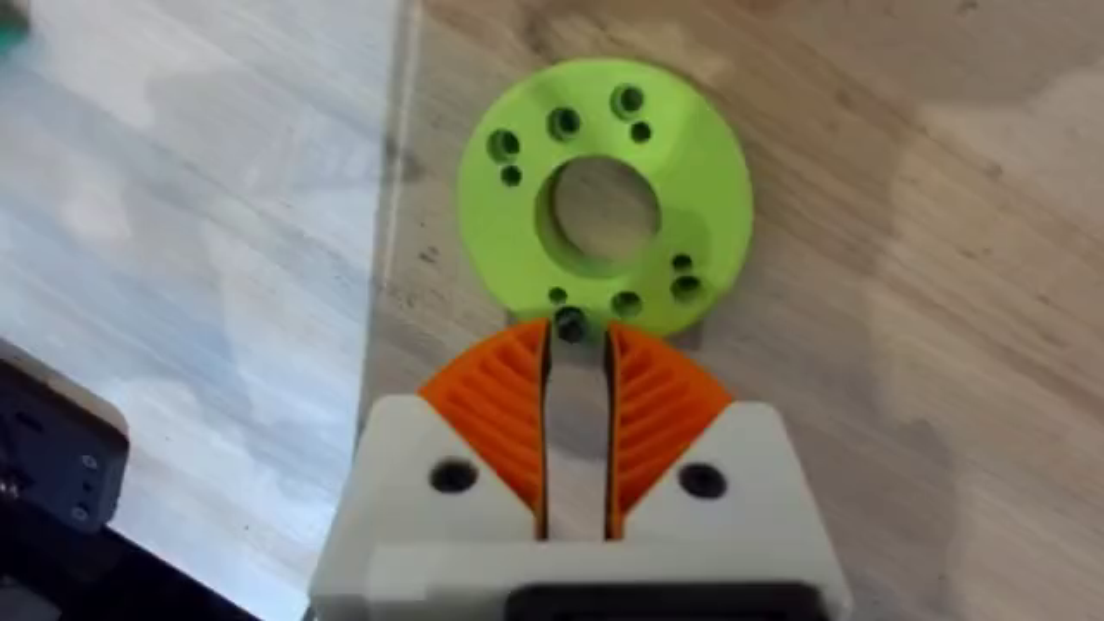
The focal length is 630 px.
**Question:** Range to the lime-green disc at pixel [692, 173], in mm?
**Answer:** 186 mm

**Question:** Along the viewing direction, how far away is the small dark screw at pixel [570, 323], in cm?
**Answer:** 20.0 cm

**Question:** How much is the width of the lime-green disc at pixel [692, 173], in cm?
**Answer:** 9.0 cm

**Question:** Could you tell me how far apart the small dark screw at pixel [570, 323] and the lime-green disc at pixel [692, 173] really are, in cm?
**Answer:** 5.9 cm

